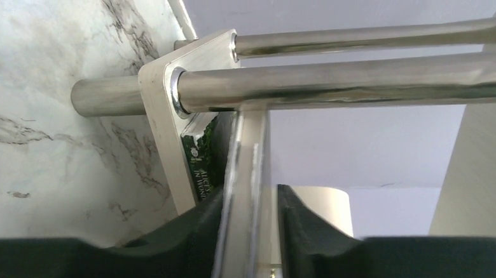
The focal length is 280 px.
> Project the fingertip-to-metal tube at pixel (481, 77) vector onto the approach axis: how long is it? Reply in plain English.
It's 3.6 cm.
> Side offset from my fingertips to the metal tube at pixel (481, 77)? Reply in plain English.
Estimate: 11.7 cm right.
